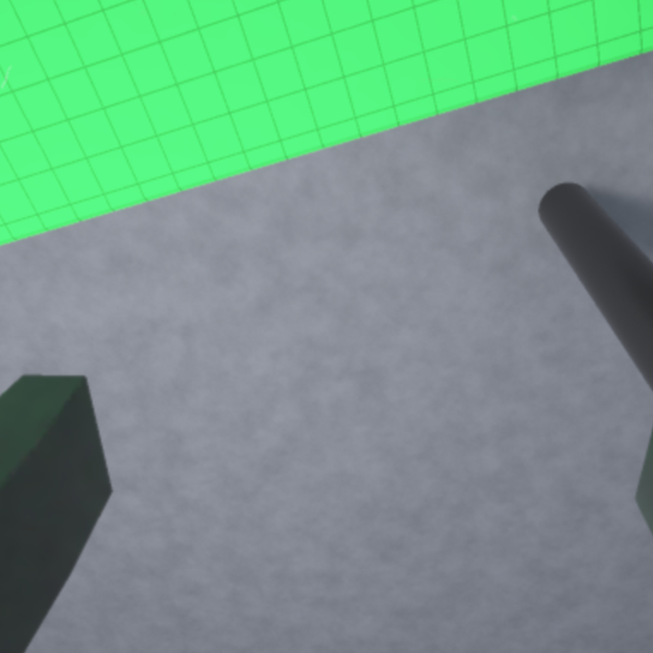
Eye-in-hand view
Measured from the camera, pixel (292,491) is 1.5 meters away.
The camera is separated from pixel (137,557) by 1.7 meters.
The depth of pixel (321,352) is 1.4 meters.
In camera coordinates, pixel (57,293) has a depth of 1.3 meters.
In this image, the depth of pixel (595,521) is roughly 1.5 meters.
